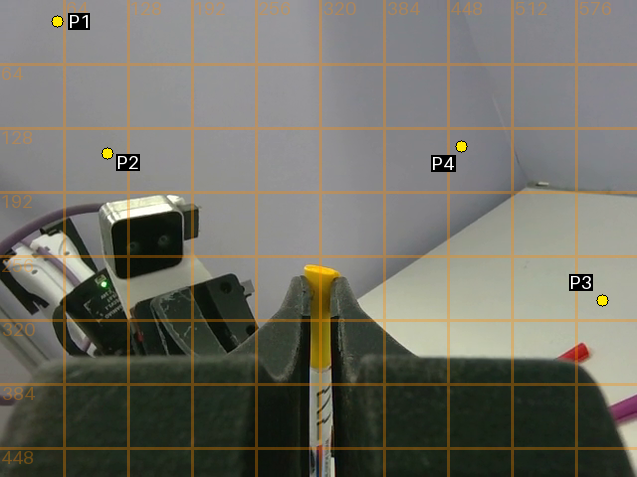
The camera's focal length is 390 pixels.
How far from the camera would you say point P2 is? 664 mm
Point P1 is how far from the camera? 605 mm
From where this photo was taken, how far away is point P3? 473 mm
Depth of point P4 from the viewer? 820 mm
